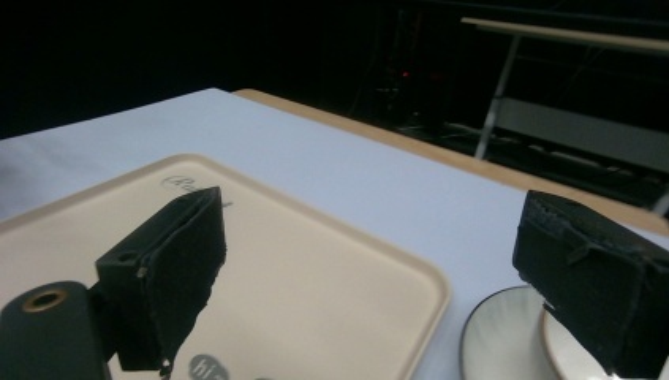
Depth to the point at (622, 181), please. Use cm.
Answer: 175.1 centimeters.
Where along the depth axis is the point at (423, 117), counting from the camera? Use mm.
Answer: 2159 millimeters.
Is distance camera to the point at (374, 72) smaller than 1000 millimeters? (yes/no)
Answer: No.
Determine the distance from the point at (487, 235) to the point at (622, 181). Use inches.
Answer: 75.0 inches.
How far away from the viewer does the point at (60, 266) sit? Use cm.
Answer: 29.6 centimeters.
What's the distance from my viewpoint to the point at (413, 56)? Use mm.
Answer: 2063 millimeters.
